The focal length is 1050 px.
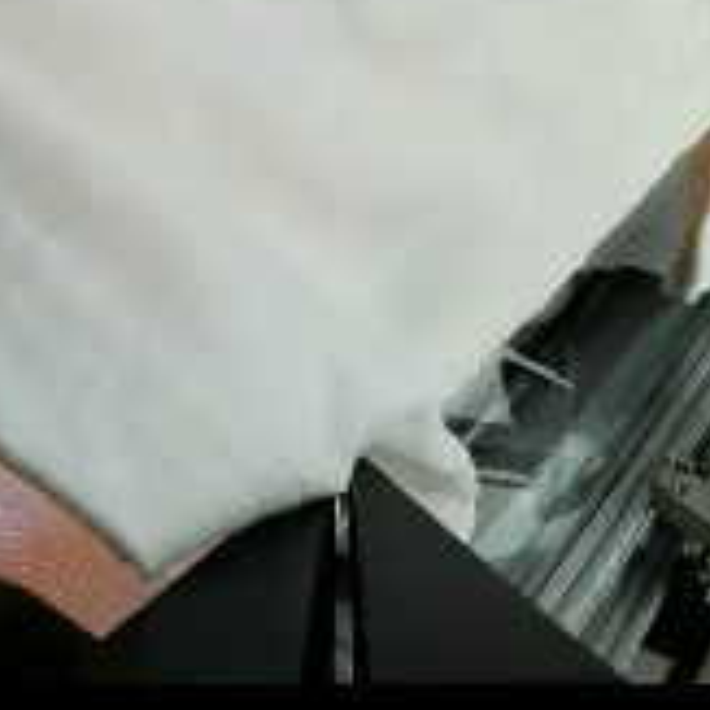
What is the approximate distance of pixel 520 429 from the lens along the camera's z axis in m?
0.41

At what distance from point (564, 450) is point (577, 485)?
0.134ft

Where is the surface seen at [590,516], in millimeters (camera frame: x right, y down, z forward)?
(114, 78, 510)

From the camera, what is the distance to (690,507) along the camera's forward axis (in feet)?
1.68

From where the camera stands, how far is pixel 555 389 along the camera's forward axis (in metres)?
0.43

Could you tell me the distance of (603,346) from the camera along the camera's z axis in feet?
1.52

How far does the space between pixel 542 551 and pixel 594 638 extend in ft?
0.56

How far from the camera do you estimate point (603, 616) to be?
1.988 ft

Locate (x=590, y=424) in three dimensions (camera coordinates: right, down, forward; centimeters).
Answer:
(10.1, 3.0, 45.1)

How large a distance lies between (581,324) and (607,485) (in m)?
0.10

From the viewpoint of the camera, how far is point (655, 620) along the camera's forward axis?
670 mm

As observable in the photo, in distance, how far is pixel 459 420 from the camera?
389 millimetres

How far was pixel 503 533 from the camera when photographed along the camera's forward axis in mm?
400

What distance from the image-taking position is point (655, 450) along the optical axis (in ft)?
1.79

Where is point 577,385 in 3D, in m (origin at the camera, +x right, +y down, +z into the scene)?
(0.094, 0.013, 0.443)
